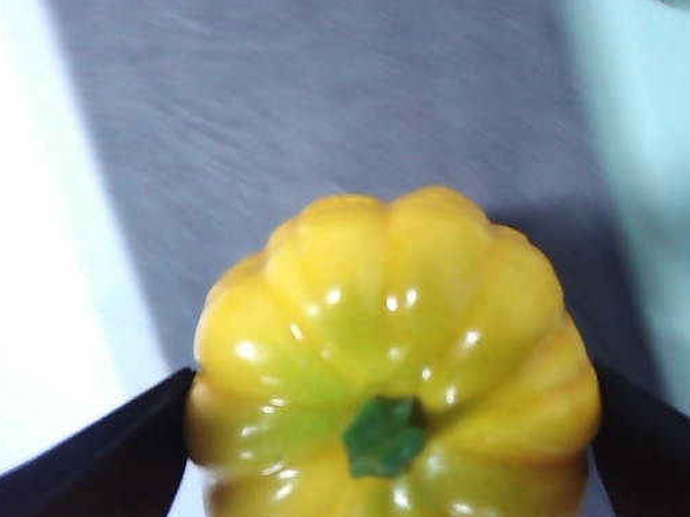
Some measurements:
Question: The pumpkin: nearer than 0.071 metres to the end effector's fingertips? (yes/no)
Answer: yes

